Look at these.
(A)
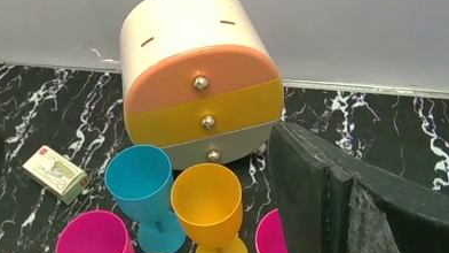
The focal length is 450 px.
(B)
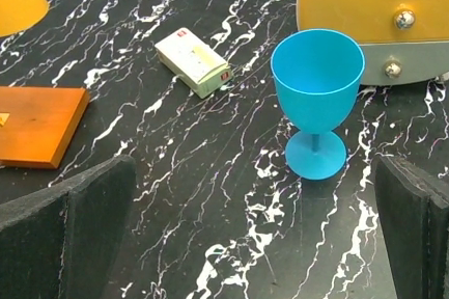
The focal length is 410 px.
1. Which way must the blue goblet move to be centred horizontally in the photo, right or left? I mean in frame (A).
right
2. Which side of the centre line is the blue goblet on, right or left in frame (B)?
right
